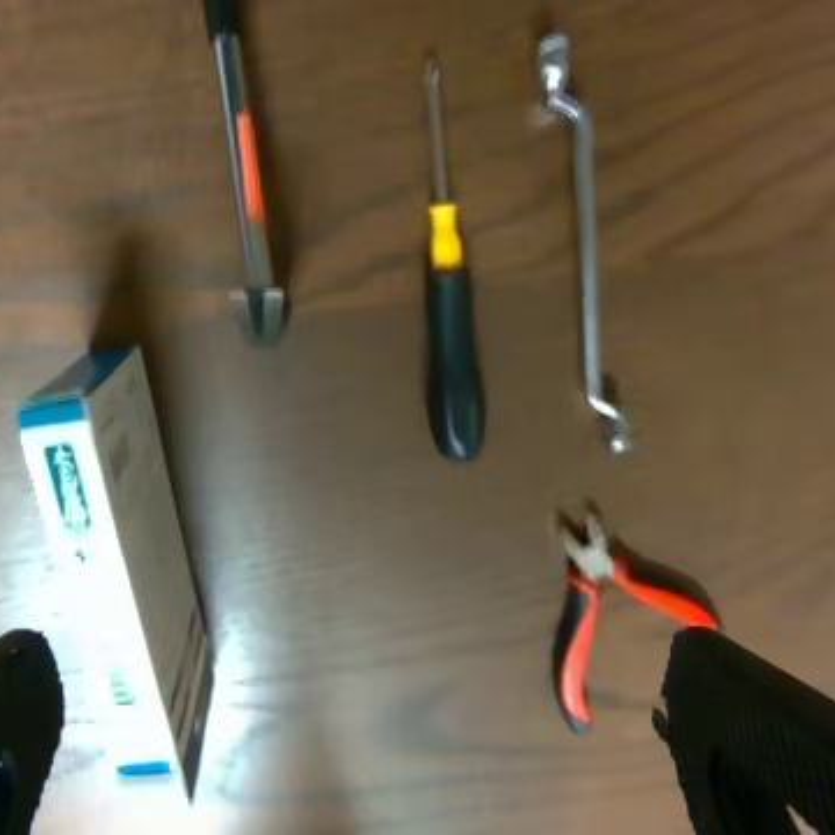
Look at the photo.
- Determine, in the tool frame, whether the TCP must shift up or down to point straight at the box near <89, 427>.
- Down
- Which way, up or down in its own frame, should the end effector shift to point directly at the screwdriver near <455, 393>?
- Down
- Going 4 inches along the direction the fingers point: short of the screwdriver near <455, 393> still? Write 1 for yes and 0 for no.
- 1
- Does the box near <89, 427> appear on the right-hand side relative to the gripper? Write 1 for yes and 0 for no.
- 0
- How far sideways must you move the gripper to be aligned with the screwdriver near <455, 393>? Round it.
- Right: 0.04 metres
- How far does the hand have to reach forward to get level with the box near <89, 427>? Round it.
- ~0.12 metres
